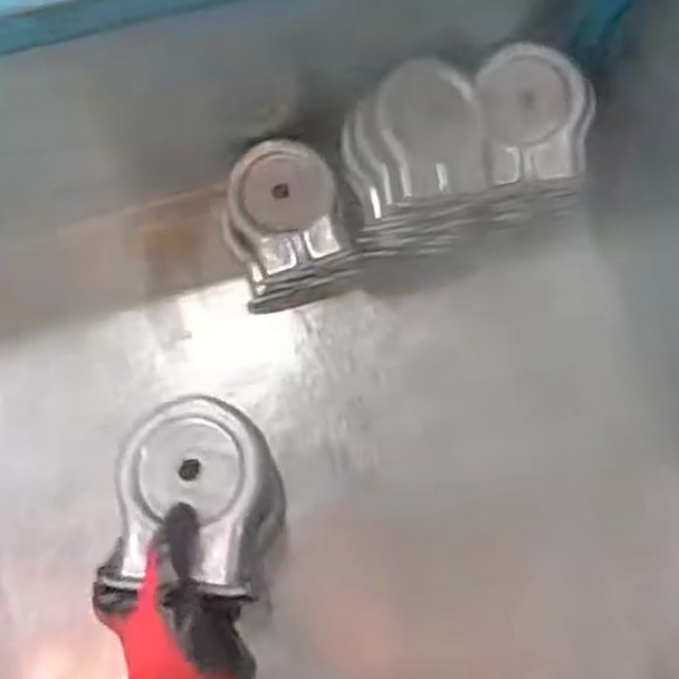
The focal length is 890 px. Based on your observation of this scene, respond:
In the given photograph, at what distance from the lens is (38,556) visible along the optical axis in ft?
2.594

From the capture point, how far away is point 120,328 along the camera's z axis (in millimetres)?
839

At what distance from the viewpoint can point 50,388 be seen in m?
0.822

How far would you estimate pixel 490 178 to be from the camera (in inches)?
29.15

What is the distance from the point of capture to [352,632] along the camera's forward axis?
0.808m

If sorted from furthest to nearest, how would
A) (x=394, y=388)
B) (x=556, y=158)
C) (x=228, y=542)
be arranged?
(x=394, y=388) > (x=556, y=158) > (x=228, y=542)

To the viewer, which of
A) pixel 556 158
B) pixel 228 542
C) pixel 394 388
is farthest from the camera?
pixel 394 388

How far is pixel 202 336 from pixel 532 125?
351 mm

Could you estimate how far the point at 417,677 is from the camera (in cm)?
80.6

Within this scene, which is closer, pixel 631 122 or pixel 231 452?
pixel 231 452

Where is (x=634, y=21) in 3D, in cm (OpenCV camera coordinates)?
(25.8, -27.8, 76.9)

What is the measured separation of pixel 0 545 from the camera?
788 mm

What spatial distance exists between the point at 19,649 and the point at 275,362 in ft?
1.054

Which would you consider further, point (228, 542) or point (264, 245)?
point (264, 245)

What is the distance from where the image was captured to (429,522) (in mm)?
826

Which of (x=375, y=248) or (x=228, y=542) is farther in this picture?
(x=375, y=248)

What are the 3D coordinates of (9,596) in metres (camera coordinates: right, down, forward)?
(-0.282, 0.217, 0.781)

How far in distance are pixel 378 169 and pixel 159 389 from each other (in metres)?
0.286

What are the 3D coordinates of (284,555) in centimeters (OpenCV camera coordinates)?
(-4.9, 18.4, 80.2)

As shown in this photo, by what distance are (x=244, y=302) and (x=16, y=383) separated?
223 millimetres

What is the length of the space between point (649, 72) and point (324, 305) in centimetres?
36.0

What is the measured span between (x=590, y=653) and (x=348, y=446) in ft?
0.865

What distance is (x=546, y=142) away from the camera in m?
0.743
